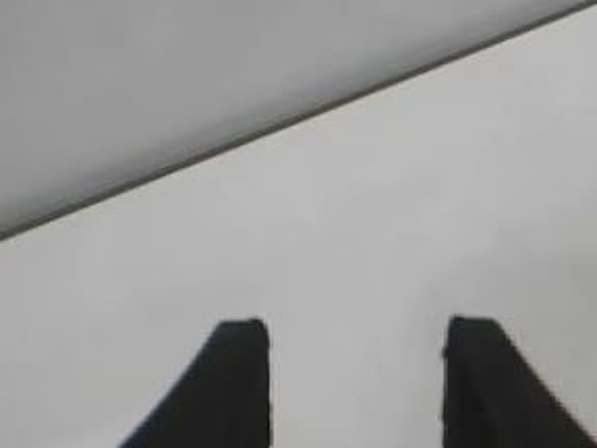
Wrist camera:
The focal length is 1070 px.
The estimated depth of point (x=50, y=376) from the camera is 29.6 centimeters.
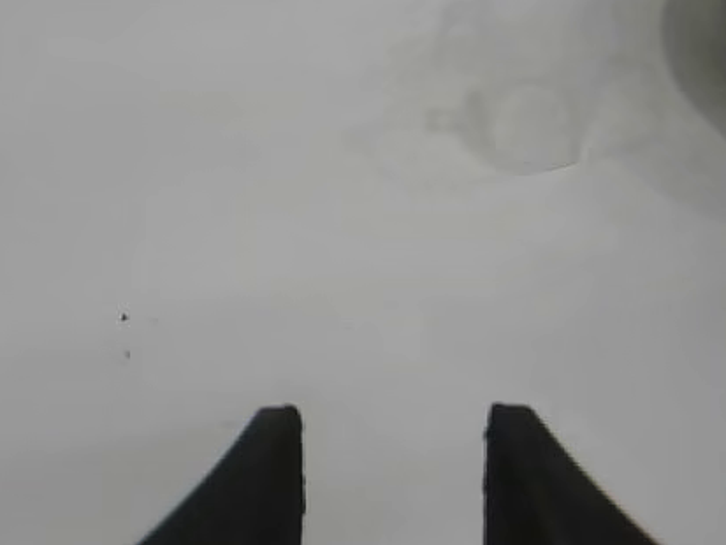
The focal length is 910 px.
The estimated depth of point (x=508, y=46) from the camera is 40.3 centimeters.
